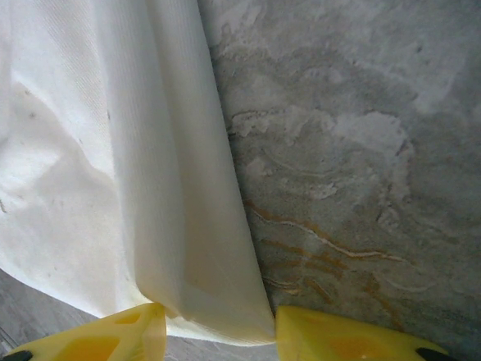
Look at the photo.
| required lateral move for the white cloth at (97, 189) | left |
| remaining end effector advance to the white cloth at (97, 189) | 4 cm |
